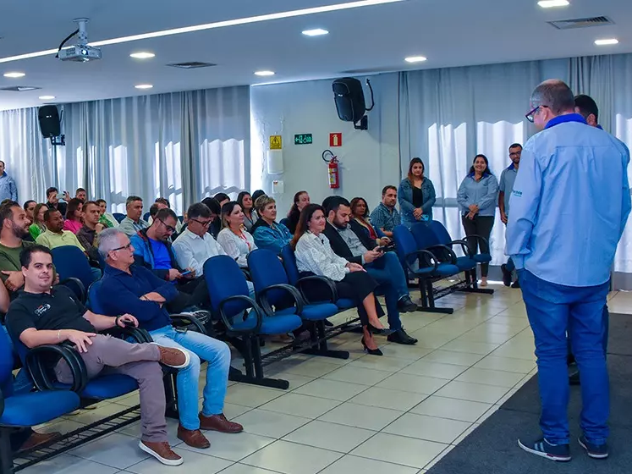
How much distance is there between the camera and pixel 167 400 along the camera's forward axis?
426 centimetres

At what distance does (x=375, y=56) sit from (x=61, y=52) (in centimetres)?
354

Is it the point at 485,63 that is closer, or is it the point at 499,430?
the point at 499,430

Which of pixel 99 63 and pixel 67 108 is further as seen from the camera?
pixel 67 108

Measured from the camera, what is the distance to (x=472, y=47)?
25.8 ft

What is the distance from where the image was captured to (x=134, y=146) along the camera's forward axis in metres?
12.1

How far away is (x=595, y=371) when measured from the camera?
3.42 m

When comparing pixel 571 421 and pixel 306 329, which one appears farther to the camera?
pixel 306 329

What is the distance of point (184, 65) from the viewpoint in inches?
343

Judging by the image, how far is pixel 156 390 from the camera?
361 centimetres

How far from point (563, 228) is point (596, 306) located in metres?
0.40

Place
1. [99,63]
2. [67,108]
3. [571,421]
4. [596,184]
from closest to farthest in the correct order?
[596,184] → [571,421] → [99,63] → [67,108]

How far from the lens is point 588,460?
3453 mm

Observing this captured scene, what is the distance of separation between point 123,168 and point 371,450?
9.46 metres

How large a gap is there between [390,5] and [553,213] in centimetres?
294

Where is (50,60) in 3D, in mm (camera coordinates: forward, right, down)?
(7932, -2811, -1867)

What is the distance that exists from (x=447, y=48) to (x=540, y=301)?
5.02 m

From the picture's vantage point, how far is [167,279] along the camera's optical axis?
545 cm

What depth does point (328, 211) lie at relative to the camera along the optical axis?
649 cm

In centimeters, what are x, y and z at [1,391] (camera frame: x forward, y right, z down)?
(313, -131, 64)

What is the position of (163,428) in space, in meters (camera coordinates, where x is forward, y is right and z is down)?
(3.68, -0.75, 0.94)

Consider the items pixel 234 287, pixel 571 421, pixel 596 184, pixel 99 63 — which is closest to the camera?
pixel 596 184

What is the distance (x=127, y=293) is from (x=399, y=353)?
2430 mm
